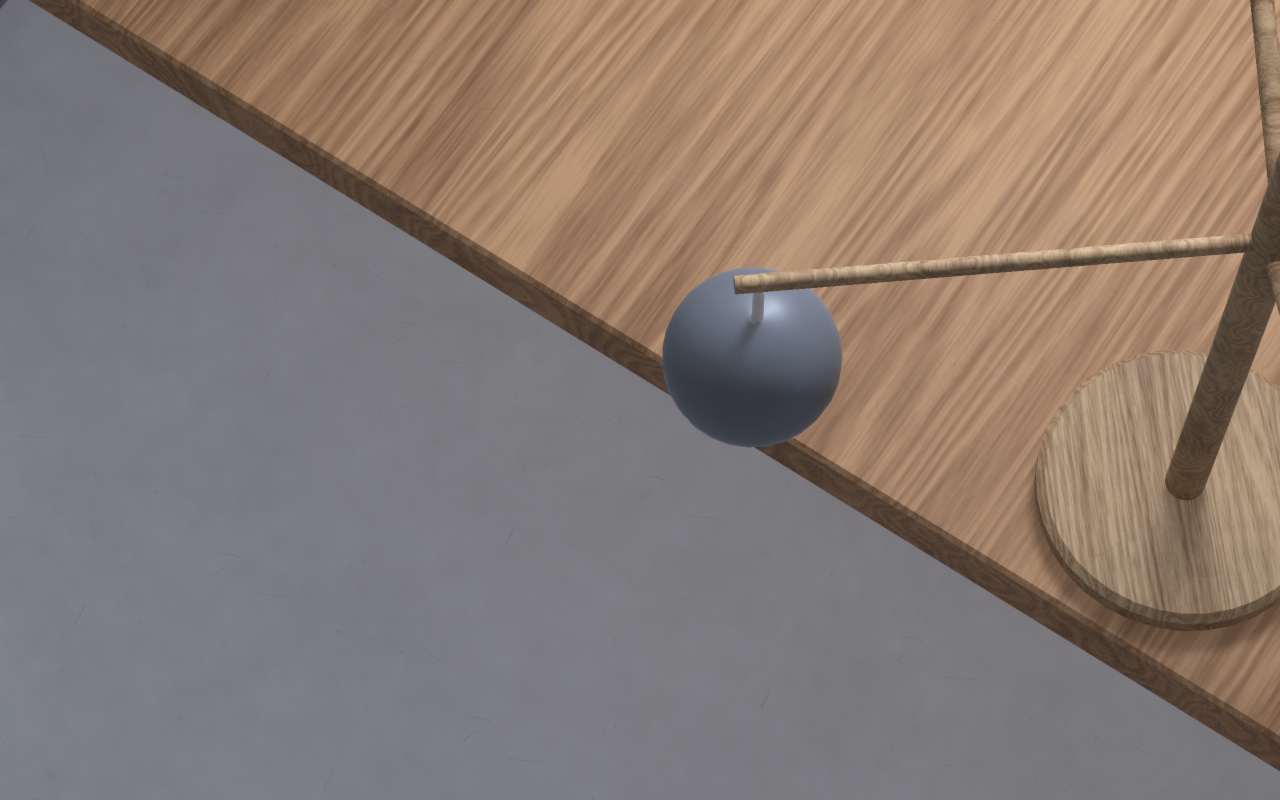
Estimate the real-world distance between the ball @ (751,361) and the point at (1187,564).
A. 0.25 m
B. 0.15 m
C. 0.05 m
D. 0.09 m

A

What depth does the camera see the ball @ (751,361) at?
A. 4.55 m
B. 9.29 m
C. 1.09 m
D. 2.22 m

C

Of the two, the point at (109,581) and the point at (1187,564), which is closest to the camera?
A. the point at (1187,564)
B. the point at (109,581)

A

Can you tell how far the point at (1073,516) is from the camera?
A. 0.67 m
B. 2.37 m
C. 1.26 m

C

distance camera the point at (701,435)
A. 1.18 m
B. 2.14 m

B

Looking at this photo, is the point at (220,253) or the point at (1113,508) farther from where the picture was taken?
A. the point at (220,253)
B. the point at (1113,508)

A

